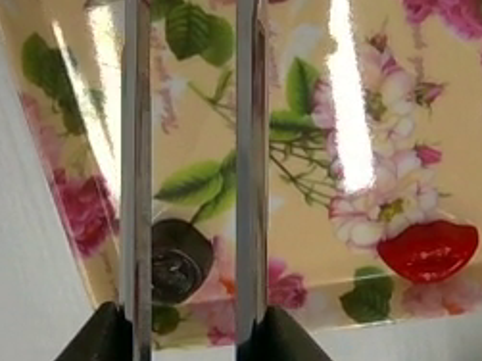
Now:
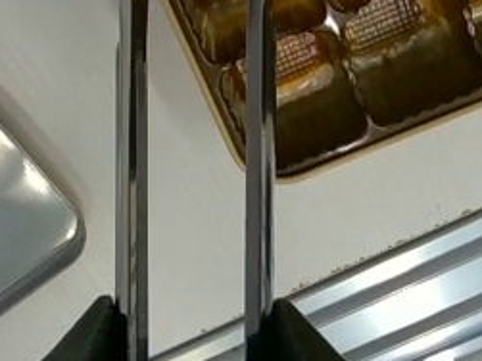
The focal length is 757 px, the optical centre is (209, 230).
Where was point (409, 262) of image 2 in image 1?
out of view
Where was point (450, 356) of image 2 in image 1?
out of view
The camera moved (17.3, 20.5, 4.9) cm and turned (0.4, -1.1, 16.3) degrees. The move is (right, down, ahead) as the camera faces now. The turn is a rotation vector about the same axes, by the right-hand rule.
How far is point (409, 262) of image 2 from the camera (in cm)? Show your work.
Same point in image 1: out of view, so can't triangulate
Depth ≈ 34.9 cm
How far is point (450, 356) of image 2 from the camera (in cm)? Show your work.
Same point in image 1: out of view, so can't triangulate
Depth ≈ 37.6 cm
